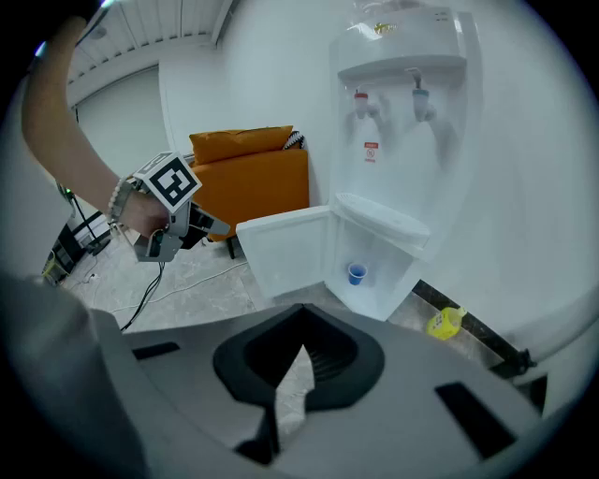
Q1. More than 160 cm between the camera and the spot at column 298, row 135?
A1. No.

Q2. More than 50 cm between the camera and the spot at column 355, row 210?
A2. No.

Q3. More than 100 cm between the camera and the spot at column 184, row 287?
A3. No.

Q4. More than 200 cm between the camera and the spot at column 274, row 120?
A4. No.

Q5. More than 45 cm between the camera and the spot at column 191, row 297?
A5. Yes.

Q6. More than 100 cm between the camera and the spot at column 240, row 283?
A6. No.

Q7. What's the camera depth reading for the spot at column 387, row 193? Reply in plain English.
A7. I'd say 27.3 cm.

Q8. Using depth, how far is the spot at column 191, row 297 from the spot at column 355, row 210? Reply in plain English.
A8. Approximately 83.5 cm.

